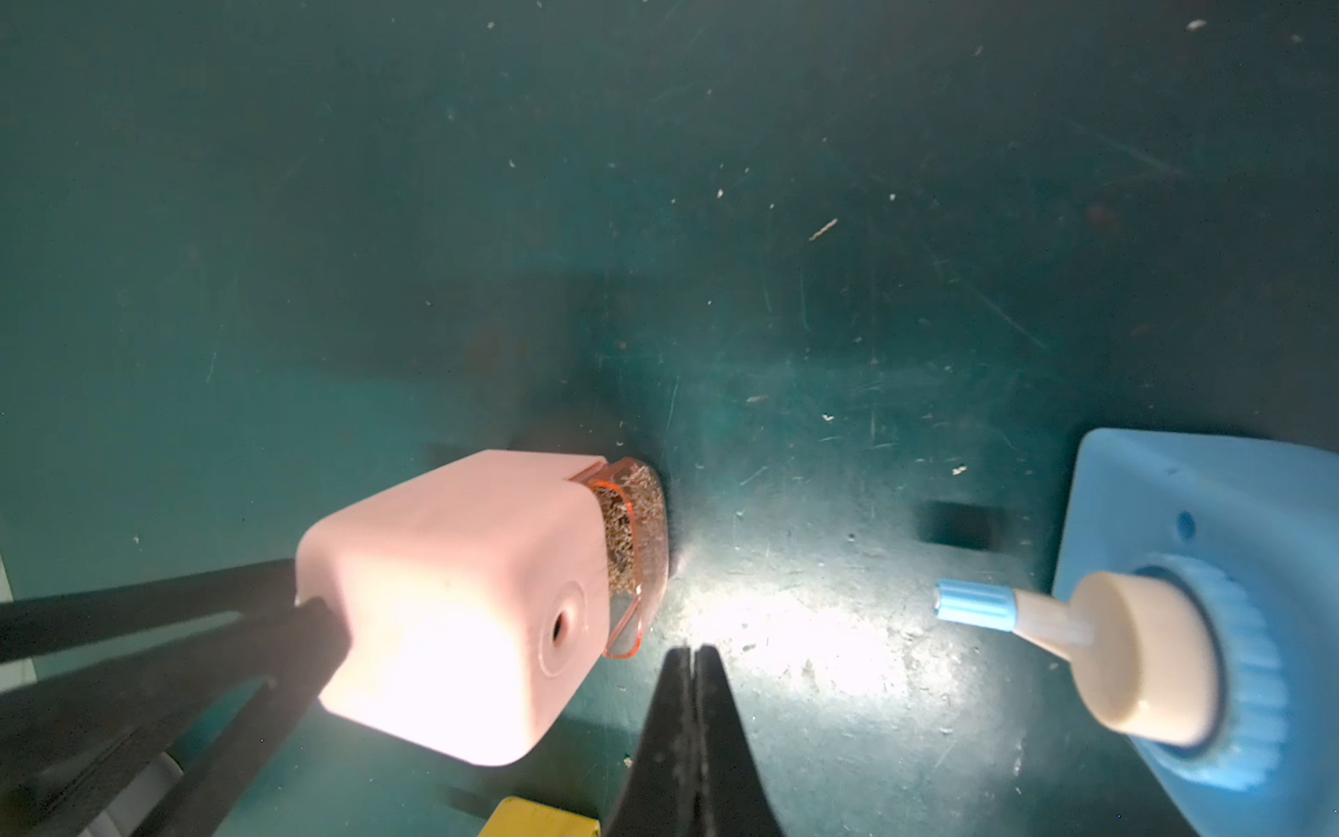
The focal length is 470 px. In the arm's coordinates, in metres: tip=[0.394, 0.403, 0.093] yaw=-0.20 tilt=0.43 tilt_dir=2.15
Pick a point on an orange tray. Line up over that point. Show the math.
Orange tray: at (630, 549)
Going straight down, the gripper lands at: (743, 532)
Error right in the image ≈ -0.032 m
Error up in the image ≈ 0.001 m
Image right, in the arm's axes = (cos(yaw), sin(yaw)) = (cos(-0.20), sin(-0.20)) = (0.980, -0.199)
Image up, in the arm's axes = (-sin(yaw), cos(yaw)) = (0.199, 0.980)
Move = error right × image right + error up × image up = -0.032 × (0.980, -0.199) + 0.001 × (0.199, 0.980) = (-0.031, 0.007) m
Target = tip + move = (0.394, 0.403) + (-0.031, 0.007) = (0.363, 0.410) m
Distance to move = √((-0.031)² + 0.007²) = 0.032 m
Lined up before the move (within 0.02 m)? 0.032 ≥ 0.02, so no
